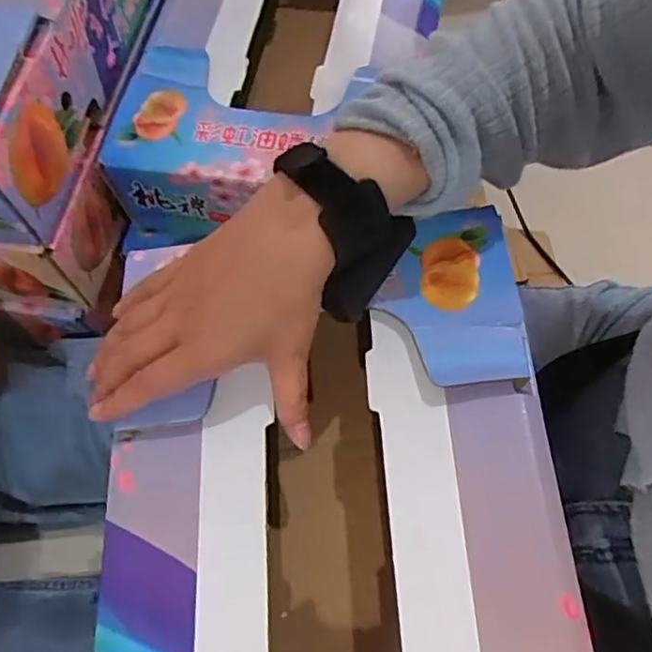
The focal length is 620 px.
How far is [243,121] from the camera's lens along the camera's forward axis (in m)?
0.509

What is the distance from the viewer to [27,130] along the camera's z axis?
16.91 inches

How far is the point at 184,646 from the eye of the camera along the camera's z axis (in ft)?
1.052

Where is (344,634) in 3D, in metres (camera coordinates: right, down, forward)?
(0.012, 0.193, 0.382)

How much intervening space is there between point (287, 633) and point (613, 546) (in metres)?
0.205

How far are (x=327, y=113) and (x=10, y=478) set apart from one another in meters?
0.404

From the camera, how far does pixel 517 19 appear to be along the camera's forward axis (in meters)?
0.318

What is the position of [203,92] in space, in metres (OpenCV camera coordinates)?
(-0.102, -0.196, 0.529)

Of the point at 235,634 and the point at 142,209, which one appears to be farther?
the point at 142,209

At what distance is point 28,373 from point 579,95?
0.478 metres

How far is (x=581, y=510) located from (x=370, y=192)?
0.220 meters

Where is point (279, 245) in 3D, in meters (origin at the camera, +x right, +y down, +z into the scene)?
(-0.023, -0.040, 0.310)

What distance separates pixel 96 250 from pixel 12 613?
1.006 ft

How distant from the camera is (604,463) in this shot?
35.4cm

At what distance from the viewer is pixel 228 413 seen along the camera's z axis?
36.7cm

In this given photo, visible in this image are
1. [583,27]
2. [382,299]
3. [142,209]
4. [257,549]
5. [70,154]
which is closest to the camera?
[583,27]

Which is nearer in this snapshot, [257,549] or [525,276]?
[257,549]

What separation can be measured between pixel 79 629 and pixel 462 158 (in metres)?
0.455

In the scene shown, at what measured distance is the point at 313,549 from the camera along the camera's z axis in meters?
0.409

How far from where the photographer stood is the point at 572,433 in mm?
385

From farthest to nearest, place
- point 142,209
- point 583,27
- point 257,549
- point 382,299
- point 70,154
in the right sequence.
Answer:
point 142,209
point 70,154
point 382,299
point 257,549
point 583,27

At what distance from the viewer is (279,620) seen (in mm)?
394
